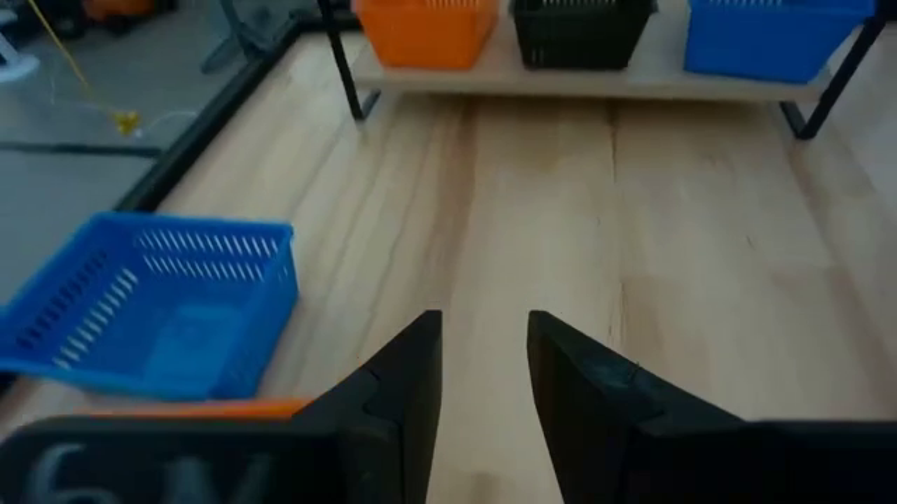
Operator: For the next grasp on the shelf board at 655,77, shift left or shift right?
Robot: Right.
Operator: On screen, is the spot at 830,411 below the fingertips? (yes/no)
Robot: Yes.
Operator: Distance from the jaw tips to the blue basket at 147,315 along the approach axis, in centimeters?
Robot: 18.5 cm.
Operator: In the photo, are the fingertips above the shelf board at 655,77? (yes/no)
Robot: No.
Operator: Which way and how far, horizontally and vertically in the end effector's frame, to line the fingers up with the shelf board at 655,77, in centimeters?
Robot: Right by 15.8 cm and up by 6.7 cm.
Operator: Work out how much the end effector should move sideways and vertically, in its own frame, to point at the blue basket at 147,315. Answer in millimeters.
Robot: Left by 224 mm and down by 92 mm.
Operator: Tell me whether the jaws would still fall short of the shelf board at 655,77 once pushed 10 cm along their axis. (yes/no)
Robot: Yes.
